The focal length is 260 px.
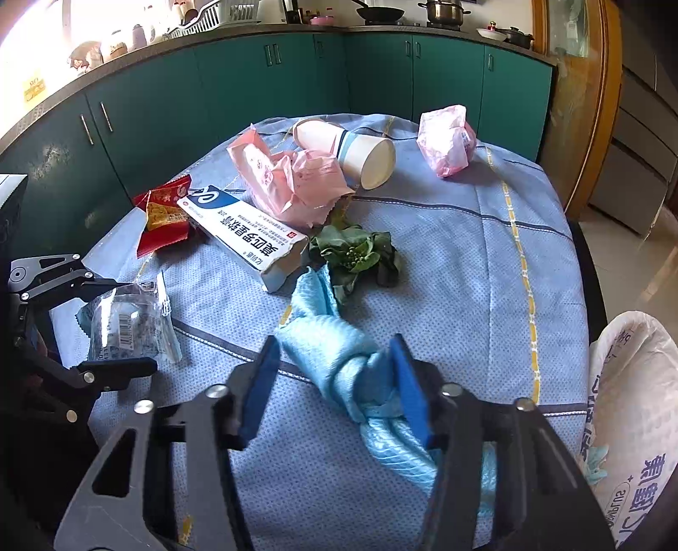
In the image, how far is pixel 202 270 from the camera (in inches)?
7.54

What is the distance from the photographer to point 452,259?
17.6 cm

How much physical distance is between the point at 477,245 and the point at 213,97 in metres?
0.892

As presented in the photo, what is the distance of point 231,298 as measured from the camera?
0.170m

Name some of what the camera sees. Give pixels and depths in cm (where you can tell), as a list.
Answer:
- knotted light-blue rag (343, 364): 10.3 cm
- white bag (631, 424)
- long white-and-blue box (245, 233): 17.3 cm
- paper cup (360, 153): 21.0 cm
- crumpled pink bag (445, 140): 22.3 cm

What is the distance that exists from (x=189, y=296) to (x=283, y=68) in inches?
45.39

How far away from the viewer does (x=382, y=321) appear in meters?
0.149

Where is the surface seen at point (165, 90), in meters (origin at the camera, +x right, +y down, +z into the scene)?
(-0.486, -0.526, 0.477)

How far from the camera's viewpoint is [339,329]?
0.371 feet

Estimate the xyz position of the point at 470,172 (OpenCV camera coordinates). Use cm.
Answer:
(15.4, -11.8, 25.6)

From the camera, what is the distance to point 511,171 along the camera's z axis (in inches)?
10.18

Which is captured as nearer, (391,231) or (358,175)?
(391,231)

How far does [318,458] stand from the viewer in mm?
101

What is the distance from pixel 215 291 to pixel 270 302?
4.7cm

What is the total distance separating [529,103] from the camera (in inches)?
37.28

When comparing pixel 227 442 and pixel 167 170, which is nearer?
pixel 227 442

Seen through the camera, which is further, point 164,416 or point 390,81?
point 390,81

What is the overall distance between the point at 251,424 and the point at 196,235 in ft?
0.674
